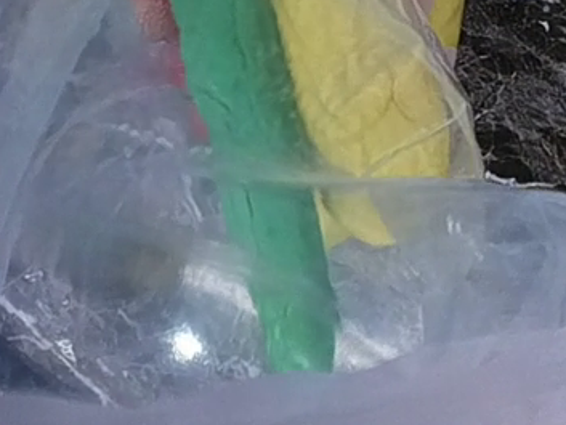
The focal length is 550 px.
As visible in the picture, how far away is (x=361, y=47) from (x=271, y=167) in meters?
0.048

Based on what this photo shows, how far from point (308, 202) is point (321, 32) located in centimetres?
5.5

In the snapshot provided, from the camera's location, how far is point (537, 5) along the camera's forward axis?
0.770 ft

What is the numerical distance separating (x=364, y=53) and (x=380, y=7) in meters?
0.020

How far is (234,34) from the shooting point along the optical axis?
17.5cm

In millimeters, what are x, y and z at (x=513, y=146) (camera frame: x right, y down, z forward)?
(111, -30, 247)

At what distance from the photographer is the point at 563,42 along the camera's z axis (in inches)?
9.16

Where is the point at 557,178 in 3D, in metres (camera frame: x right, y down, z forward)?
(0.132, -0.014, 0.241)

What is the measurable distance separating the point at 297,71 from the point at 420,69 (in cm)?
4.0

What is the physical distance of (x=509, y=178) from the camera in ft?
0.817

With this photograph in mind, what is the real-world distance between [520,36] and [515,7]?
0.015 m

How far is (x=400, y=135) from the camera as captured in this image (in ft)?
0.540

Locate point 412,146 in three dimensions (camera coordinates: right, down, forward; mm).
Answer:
(40, -20, 165)

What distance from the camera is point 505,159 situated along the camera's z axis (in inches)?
9.80

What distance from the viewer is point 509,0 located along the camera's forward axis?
9.42 inches

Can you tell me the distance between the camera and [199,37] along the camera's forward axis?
0.587 ft

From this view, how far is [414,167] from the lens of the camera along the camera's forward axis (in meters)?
0.167
